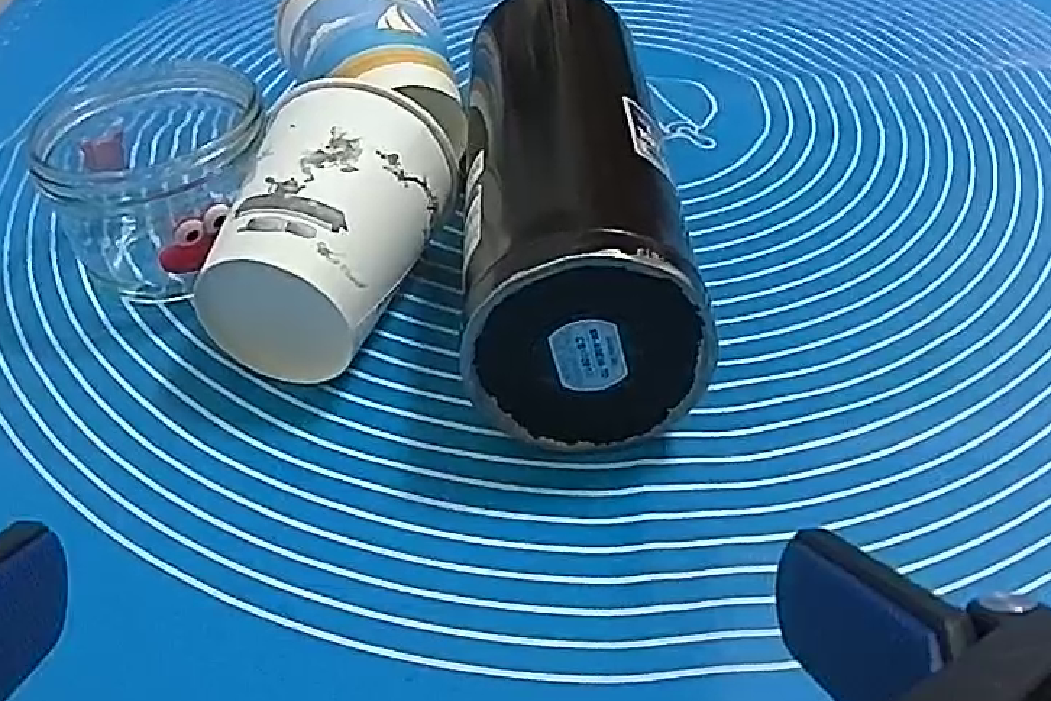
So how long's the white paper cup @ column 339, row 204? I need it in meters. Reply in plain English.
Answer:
I'd say 0.099 m.
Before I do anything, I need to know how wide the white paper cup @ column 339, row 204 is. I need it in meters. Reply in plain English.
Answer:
That'd be about 0.056 m.
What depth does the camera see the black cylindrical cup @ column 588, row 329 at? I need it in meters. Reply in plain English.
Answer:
Somewhere near 0.278 m.
